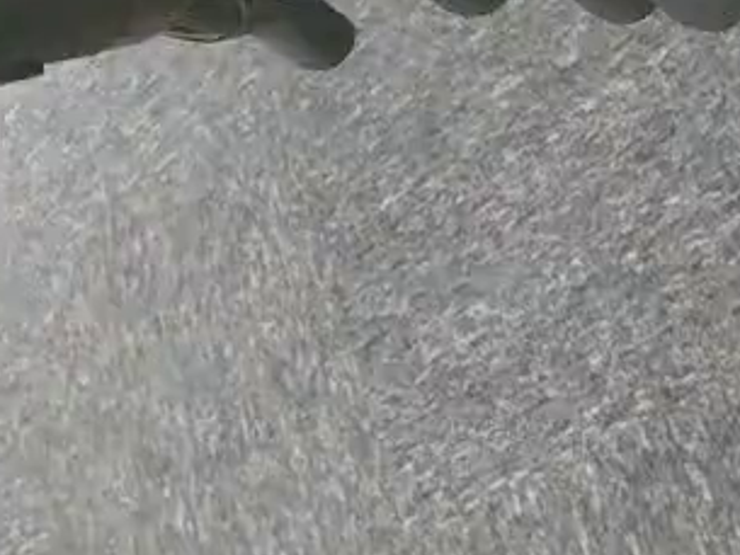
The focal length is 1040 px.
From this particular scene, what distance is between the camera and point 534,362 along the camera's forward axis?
62.9cm

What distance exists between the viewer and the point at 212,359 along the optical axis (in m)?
0.855

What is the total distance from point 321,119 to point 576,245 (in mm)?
272

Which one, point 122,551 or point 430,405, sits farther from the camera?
point 122,551

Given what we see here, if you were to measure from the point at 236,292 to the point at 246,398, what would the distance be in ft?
0.292

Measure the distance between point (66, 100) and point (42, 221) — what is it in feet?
0.416

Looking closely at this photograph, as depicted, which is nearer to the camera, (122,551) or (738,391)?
(738,391)

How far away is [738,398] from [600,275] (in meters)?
0.118

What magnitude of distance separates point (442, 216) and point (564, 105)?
0.372ft

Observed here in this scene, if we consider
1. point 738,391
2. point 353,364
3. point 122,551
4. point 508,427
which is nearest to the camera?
point 738,391

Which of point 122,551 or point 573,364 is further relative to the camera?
point 122,551

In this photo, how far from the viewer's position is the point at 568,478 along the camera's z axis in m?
0.594

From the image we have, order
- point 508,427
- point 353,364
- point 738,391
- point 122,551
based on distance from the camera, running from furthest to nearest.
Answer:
point 122,551 → point 353,364 → point 508,427 → point 738,391

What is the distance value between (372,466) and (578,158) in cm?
24.8

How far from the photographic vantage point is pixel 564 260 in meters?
0.632

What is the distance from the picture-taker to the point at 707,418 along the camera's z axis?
1.777 feet

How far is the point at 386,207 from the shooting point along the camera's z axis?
2.468 ft

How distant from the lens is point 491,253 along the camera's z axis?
674mm

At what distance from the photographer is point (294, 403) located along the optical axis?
2.546ft

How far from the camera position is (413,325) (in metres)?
0.707

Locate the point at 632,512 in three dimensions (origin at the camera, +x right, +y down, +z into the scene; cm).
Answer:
(14.6, 13.2, 56.1)

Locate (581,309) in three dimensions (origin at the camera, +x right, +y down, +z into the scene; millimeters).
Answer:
(127, 19, 615)

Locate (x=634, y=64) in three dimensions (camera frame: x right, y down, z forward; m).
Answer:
(0.161, -0.130, 0.625)
